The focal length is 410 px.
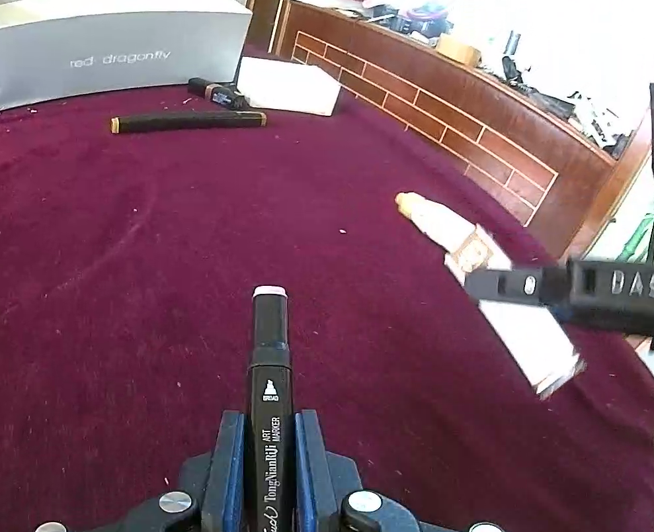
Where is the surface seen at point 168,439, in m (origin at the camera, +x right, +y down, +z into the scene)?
(-0.058, 0.065, 0.134)

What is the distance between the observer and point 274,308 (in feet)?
0.460

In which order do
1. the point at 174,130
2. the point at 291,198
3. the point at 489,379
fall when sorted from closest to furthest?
the point at 489,379 → the point at 291,198 → the point at 174,130

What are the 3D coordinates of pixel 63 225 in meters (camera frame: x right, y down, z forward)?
(-0.151, -0.029, 0.201)

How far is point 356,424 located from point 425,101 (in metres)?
0.975

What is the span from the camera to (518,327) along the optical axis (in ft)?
0.608

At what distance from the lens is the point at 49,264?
17.6 cm

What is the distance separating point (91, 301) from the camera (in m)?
0.169

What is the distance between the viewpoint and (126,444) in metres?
0.126

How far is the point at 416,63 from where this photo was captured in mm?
948

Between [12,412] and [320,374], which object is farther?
[320,374]

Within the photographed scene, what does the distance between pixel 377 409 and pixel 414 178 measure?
267 mm

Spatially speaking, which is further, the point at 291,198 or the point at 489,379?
the point at 291,198

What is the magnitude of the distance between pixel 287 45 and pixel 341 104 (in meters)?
1.013

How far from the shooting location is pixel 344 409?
17.0cm

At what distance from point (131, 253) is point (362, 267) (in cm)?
13.6

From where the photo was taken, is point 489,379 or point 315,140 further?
point 315,140

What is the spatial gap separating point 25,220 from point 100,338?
0.109 meters

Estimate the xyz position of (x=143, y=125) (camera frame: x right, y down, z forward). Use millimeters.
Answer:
(-149, -124, 305)

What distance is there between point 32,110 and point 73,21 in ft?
0.321

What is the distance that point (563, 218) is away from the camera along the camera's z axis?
828mm

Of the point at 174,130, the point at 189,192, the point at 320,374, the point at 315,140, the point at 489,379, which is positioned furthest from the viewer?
the point at 315,140

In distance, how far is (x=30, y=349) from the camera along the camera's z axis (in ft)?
0.455
